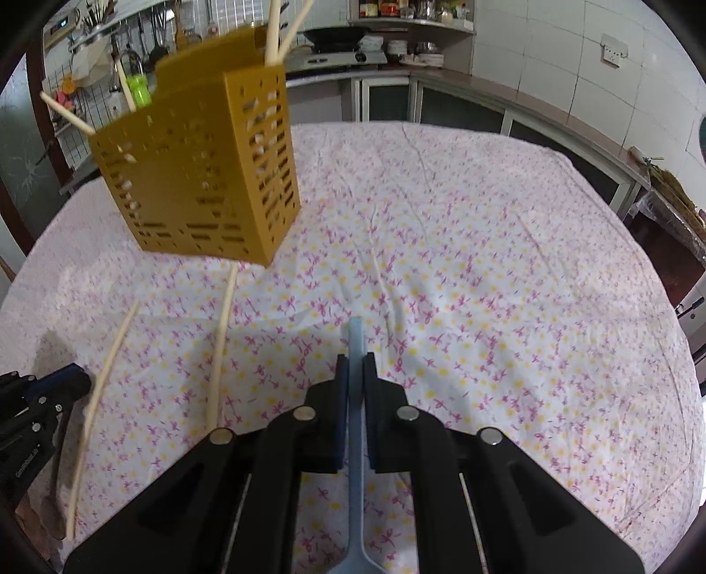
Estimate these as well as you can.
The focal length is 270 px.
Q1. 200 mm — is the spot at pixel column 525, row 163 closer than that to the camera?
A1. no

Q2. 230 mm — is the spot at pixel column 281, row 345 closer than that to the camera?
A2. yes

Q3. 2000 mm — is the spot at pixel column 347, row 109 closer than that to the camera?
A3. yes

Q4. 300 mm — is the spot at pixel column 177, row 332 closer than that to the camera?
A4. yes

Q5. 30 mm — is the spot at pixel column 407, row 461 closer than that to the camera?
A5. no

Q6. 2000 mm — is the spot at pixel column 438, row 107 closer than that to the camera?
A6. yes

